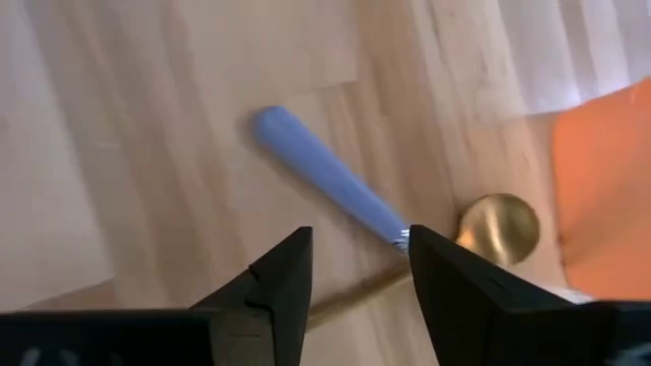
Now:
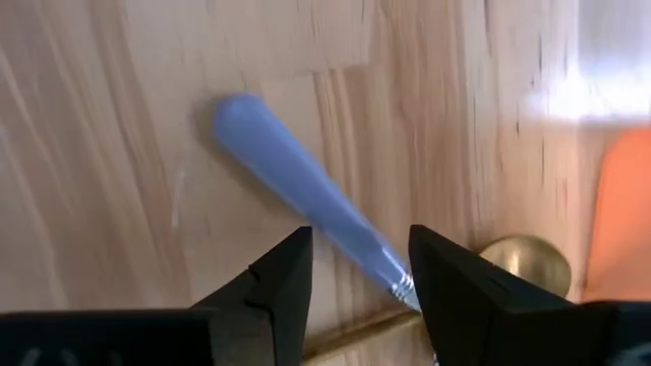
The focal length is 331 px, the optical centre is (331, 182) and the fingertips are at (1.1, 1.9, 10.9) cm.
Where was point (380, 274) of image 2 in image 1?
[386, 229]
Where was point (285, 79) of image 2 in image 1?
[300, 95]
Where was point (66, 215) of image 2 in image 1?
[157, 204]
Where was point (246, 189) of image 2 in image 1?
[281, 176]
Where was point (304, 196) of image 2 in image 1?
[323, 176]
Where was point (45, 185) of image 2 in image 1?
[142, 183]
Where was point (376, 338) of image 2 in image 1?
[393, 288]
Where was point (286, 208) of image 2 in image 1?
[311, 188]
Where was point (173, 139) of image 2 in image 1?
[226, 144]
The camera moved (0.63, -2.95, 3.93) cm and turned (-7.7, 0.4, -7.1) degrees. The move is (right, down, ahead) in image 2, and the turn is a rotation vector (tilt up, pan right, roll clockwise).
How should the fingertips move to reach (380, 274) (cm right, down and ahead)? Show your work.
Same point in image 1: (386, 229)
Lens distortion: small
Without the rotation = (386, 229) rotated by (7.7, -0.4, 7.1) degrees = (380, 190)
Parallax in y = 190 − 274 = -84 px
Pixels from centre = 190 − 182 = 8 px
Depth = (focal length × move down − pixels from centre × move ahead) ÷ parallax = (331 × (-2.95) − 8 × 3.93) ÷ (-84) = (-976.45 − 31.44) ÷ (-84) = -1007.89 ÷ (-84) = 12.0 cm
Right of the camera = (x − centre x) × depth ÷ focal length = (380 − 331) × 12.0 ÷ 331 = 1.8 cm
Down from the camera = (y − centre y) × depth ÷ focal length = (274 − 182) × 12.0 ÷ 331 = 3.3 cm
Offset = (right, down, depth) − fingertips = (1.8, 3.3, 12.0) − (1.1, 1.9, 10.9) = (0.7, 1.4, 1.1) cm
If I closed now, would that point be between the fingertips? maybe
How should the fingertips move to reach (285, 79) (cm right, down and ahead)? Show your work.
Same point in image 1: (300, 95)
Lens distortion: small
Without the rotation = (300, 95) rotated by (7.7, -0.4, 7.1) degrees = (311, 42)
Parallax in y = 42 − 79 = -37 px
Pixels from centre = 42 − 182 = -140 px
Depth = (focal length × move down − pixels from centre × move ahead) ÷ parallax = (331 × (-2.95) − (-140) × 3.93) ÷ (-37) = (-976.45 − (-550.2)) ÷ (-37) = -426.25 ÷ (-37) = 11.5 cm
Right of the camera = (x − centre x) × depth ÷ focal length = (285 − 331) × 11.5 ÷ 331 = -1.6 cm
Down from the camera = (y − centre y) × depth ÷ focal length = (79 − 182) × 11.5 ÷ 331 = -3.6 cm
Offset = (right, down, depth) − fingertips = (-1.6, -3.6, 11.5) − (1.1, 1.9, 10.9) = (-2.7, -5.5, 0.6) cm
If I closed now, would that point be between the fingertips? no
